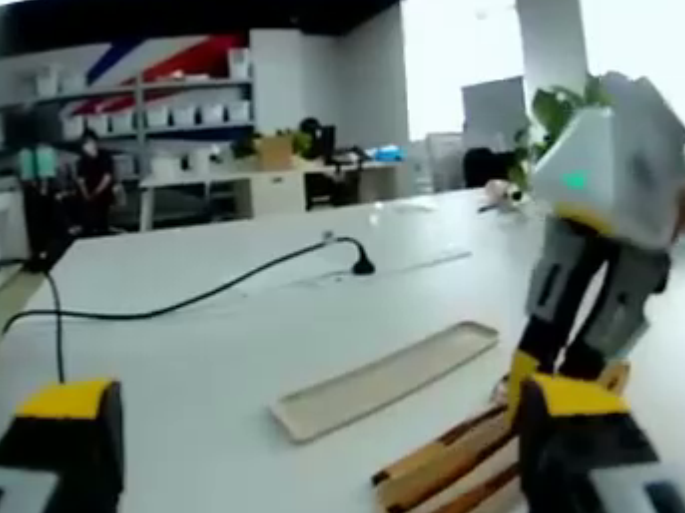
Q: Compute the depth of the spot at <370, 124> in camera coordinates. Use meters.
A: 4.975 m.
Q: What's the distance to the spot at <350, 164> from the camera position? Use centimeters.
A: 311.2 cm.
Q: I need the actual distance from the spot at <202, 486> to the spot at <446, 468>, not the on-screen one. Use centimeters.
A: 15.7 cm.
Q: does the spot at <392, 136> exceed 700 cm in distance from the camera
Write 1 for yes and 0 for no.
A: 0
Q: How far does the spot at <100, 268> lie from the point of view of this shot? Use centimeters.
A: 70.7 cm.
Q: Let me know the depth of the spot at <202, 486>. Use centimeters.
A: 23.5 cm.
